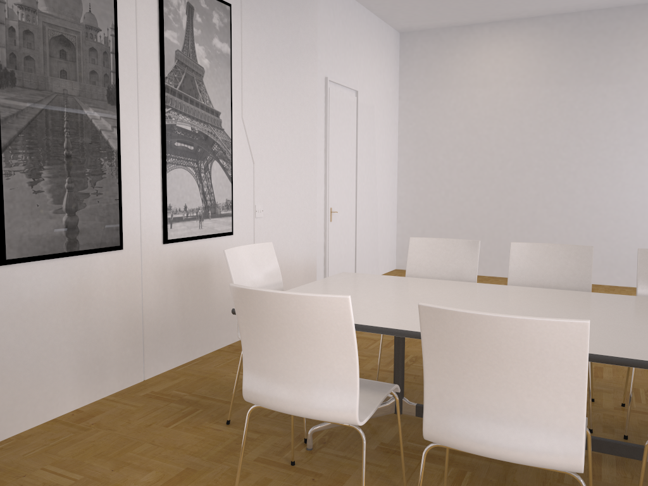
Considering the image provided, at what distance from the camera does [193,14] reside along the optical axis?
391cm

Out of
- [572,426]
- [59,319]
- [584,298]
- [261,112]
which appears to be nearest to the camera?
[572,426]

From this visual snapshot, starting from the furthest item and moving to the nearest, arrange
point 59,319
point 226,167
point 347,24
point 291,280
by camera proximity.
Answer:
1. point 347,24
2. point 291,280
3. point 226,167
4. point 59,319

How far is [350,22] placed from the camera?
668 cm

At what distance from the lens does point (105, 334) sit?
3.36 m

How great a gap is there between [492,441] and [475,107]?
22.3ft

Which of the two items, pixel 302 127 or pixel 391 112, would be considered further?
pixel 391 112

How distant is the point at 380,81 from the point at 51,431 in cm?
603

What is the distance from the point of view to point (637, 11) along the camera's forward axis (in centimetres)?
688

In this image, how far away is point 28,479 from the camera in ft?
7.98

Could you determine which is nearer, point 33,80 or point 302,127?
point 33,80

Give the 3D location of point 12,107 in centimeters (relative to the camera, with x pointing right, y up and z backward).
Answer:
(-153, 61, -276)

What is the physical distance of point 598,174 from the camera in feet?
23.6

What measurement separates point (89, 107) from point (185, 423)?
183cm

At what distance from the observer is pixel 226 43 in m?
4.26

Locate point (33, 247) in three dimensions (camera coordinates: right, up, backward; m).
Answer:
(-1.50, -0.08, -2.89)

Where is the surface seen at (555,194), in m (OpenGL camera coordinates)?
(3.07, 0.49, -7.45)

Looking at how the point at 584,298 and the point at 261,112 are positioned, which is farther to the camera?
the point at 261,112

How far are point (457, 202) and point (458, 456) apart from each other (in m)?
5.73

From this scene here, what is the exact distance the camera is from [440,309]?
1655 millimetres

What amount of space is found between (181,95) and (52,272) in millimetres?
1490

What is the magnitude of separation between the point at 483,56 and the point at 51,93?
20.5 ft

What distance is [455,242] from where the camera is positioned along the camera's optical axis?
12.2ft
